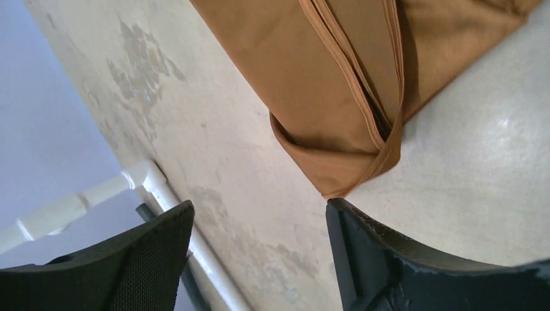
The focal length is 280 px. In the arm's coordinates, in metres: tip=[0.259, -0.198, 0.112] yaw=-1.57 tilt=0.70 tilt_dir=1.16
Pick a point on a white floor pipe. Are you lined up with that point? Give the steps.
White floor pipe: pixel (47, 220)
Where the gripper would land if it went straight down: (338, 143)
Offset right in the image: about -0.290 m
Offset up in the image: about -0.142 m
Image right, in the arm's axes = (cos(yaw), sin(yaw)) = (cos(-1.57), sin(-1.57)) = (0.001, -1.000)
Image up, in the arm's axes = (-sin(yaw), cos(yaw)) = (1.000, 0.001)
Move = offset right * image right + offset up * image up = -0.290 * (0.001, -1.000) + (-0.142) * (1.000, 0.001) = (-0.142, 0.290) m
Target = tip + move = (0.259, -0.198) + (-0.142, 0.290) = (0.117, 0.092) m
Distance to move = sqrt((-0.142)^2 + 0.290^2) = 0.323 m
Lined up (within 0.02 m)? 0.323 >= 0.02, so no
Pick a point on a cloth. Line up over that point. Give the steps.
Cloth: pixel (344, 63)
Where the gripper would land if it went straight down: (338, 143)
Offset right in the image: about -0.007 m (measured in the arm's xy plane; from this camera angle, the point appears right of the landing spot)
Offset up in the image: about 0.055 m
Image right, in the arm's axes = (cos(yaw), sin(yaw)) = (cos(-1.57), sin(-1.57)) = (0.001, -1.000)
Image up, in the arm's axes = (-sin(yaw), cos(yaw)) = (1.000, 0.001)
Move = offset right * image right + offset up * image up = -0.007 * (0.001, -1.000) + 0.055 * (1.000, 0.001) = (0.055, 0.007) m
Target = tip + move = (0.259, -0.198) + (0.055, 0.007) = (0.314, -0.191) m
Distance to move = sqrt(0.055^2 + 0.007^2) = 0.055 m
Lined up to begin with (within 0.02 m)? 0.055 >= 0.02, so no
